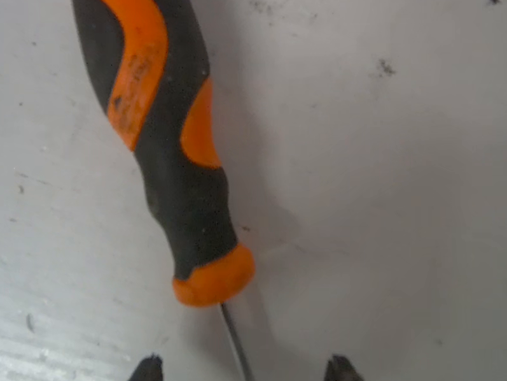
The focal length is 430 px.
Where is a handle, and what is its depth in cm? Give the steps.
Position in the image: (140, 35)
Edges: (112, 125), (211, 92)
Size in pixels = √((211 − 112)² + (125 − 92)²) = 104 px
Real size ≈ 2.1 cm
Distance = focal length × real size / size in pixels = 430 × 2.1 / 104 = 8.7 cm
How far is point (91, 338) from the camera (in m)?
0.108
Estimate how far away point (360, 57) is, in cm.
11.0
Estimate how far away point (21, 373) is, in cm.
10.7
